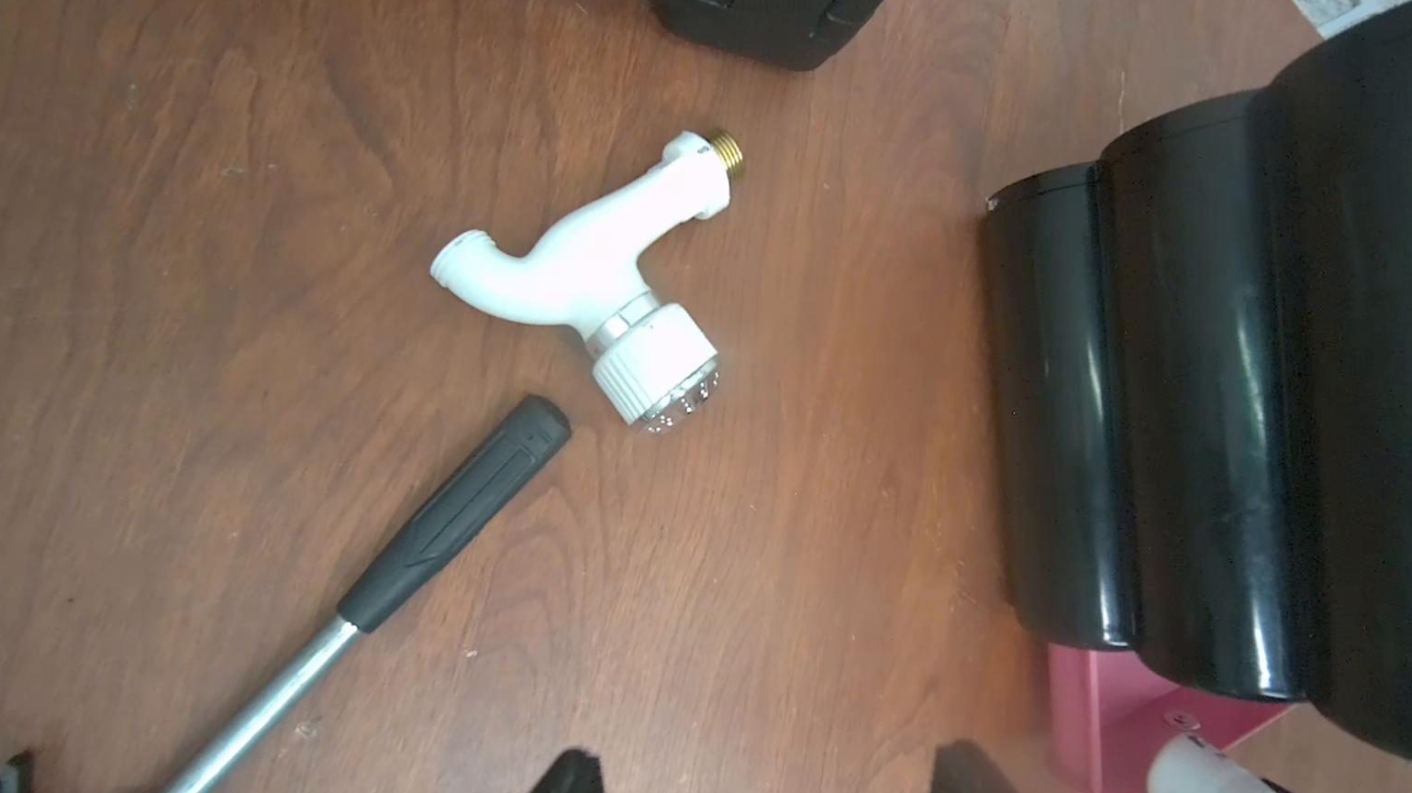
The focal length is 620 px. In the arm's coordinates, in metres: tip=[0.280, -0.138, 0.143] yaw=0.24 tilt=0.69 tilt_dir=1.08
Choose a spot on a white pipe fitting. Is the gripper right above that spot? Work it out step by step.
White pipe fitting: pixel (604, 267)
Going straight down, the gripper lands at: (588, 579)
Gap right in the image ≈ 0.000 m
Gap up in the image ≈ 0.097 m
Image right, in the arm's axes = (cos(yaw), sin(yaw)) = (cos(0.24), sin(0.24)) = (0.971, 0.238)
Image up, in the arm's axes = (-sin(yaw), cos(yaw)) = (-0.238, 0.971)
Move = gap right · image right + gap up · image up = 0.000 · (0.971, 0.238) + 0.097 · (-0.238, 0.971) = (-0.023, 0.094) m
New position = tip + move = (0.280, -0.138) + (-0.023, 0.094) = (0.257, -0.044) m
Distance to move = √((-0.023)² + 0.094²) = 0.097 m
Lined up (within 0.02 m)? 0.097 ≥ 0.02, so no
